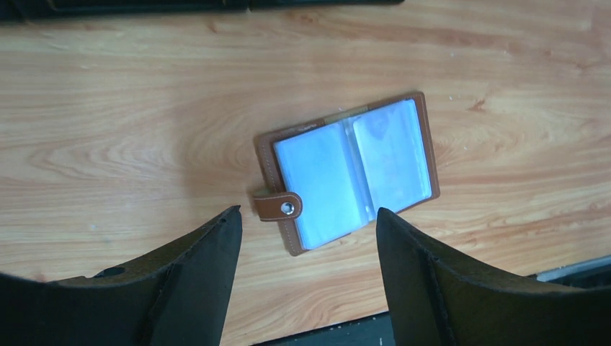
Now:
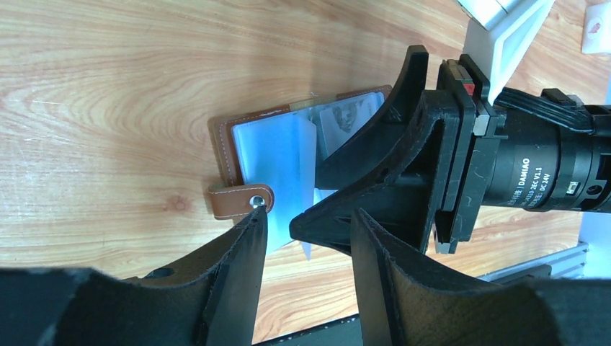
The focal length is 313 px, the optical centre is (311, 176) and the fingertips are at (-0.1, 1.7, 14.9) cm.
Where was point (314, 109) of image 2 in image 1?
[347, 120]
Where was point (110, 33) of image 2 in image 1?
[169, 92]
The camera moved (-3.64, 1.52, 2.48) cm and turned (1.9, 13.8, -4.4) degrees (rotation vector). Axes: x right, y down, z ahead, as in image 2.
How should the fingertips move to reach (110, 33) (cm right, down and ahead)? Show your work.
In image 1: (169, 92)
Lens distortion: small
Without the rotation = (169, 92) rotated by (-1.9, -13.8, 4.4) degrees = (75, 76)
Disparity in y = 76 - 33 = 43 px
Pixels from centre = 76 - 176 = -100 px
Depth = (focal length · move down - pixels from centre · move ahead) / disparity = (313 · 1.52 - (-100) · 2.48) / 43 = (475.76 - (-248)) / 43 = 723.76 / 43 = 16.8 cm
Right of the camera ≈ -10.9 cm
Down from the camera ≈ -7.8 cm
From the fingertips = (right, down, depth) - fingertips = (-10.9, -7.8, 16.8) - (-0.1, 1.7, 14.9) = (-10.8, -9.5, 1.9) cm
Between the fingers? no
